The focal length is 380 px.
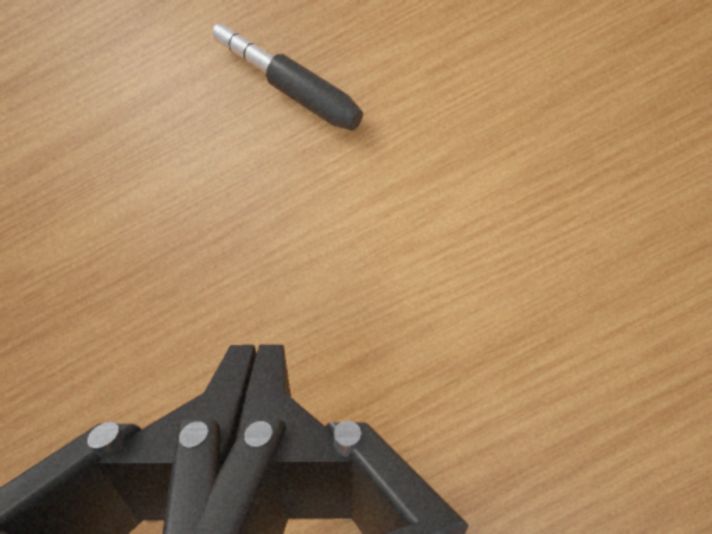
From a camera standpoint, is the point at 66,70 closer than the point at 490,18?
No

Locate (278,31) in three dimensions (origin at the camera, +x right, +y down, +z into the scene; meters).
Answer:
(-0.029, -0.089, 0.143)

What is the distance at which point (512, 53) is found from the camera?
12.9 cm

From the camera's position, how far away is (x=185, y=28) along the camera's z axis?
150 mm

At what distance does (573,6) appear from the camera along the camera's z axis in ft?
0.423

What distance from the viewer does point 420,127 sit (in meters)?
0.128

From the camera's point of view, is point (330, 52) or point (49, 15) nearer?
point (330, 52)

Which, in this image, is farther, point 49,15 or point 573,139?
point 49,15

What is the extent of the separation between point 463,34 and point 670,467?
0.146 meters

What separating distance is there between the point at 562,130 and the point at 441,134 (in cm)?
3.8

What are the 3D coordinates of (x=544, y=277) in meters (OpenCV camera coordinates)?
(0.056, 0.003, 0.113)

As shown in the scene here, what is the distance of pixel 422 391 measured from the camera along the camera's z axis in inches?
4.41

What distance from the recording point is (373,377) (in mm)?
115

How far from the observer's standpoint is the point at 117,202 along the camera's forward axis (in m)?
0.138

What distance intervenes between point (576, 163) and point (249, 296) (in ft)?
0.369

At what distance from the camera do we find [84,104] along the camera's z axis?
14.9cm

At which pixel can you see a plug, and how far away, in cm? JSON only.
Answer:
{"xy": [295, 81], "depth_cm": 12.6}

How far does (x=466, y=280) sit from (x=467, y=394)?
0.034 m
